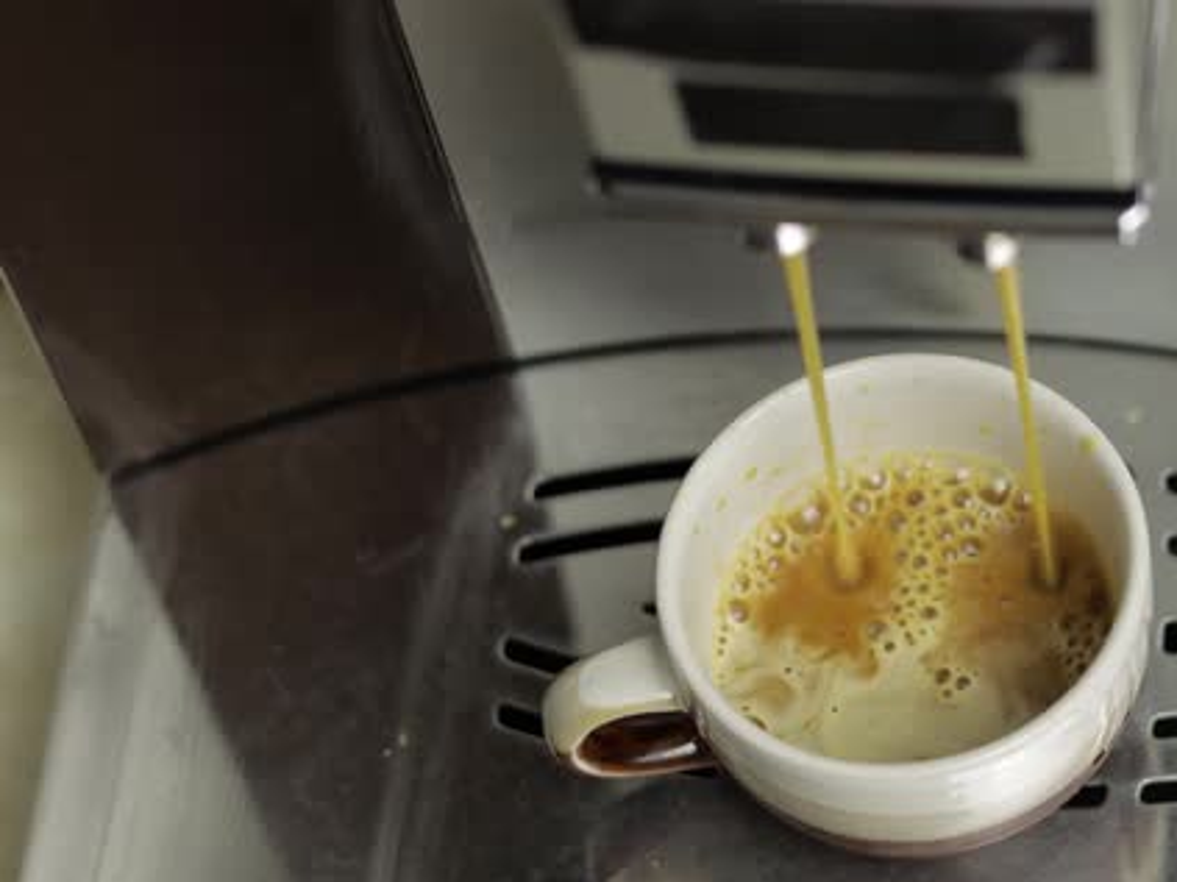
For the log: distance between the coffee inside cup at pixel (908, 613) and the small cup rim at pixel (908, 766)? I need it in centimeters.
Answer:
6.0cm
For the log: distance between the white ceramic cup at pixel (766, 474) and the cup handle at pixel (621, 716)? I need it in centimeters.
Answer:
5.6cm
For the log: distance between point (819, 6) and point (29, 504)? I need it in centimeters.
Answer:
30.3cm
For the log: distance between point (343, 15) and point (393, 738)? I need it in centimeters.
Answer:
13.6cm
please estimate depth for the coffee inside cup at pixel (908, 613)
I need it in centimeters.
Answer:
58.9cm
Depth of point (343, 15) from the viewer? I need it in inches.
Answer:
22.5in
